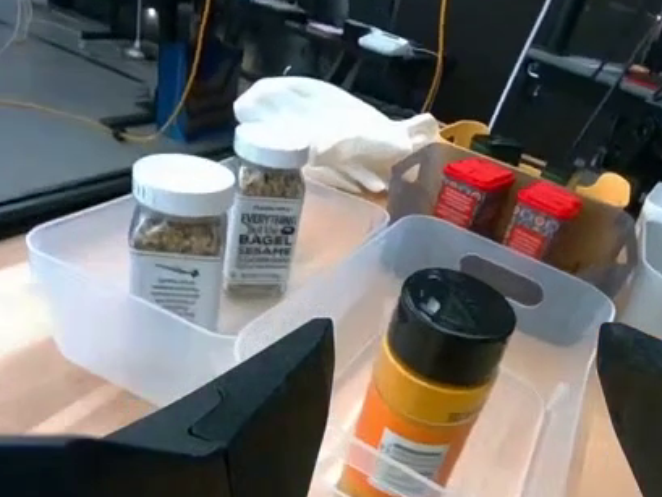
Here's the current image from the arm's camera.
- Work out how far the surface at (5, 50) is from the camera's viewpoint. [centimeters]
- 373 cm
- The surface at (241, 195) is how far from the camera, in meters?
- 0.33 m
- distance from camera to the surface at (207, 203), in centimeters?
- 25 cm
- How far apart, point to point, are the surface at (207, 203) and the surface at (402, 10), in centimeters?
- 330 cm
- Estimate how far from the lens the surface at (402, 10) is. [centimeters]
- 318 cm
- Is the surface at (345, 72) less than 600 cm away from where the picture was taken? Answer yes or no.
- yes
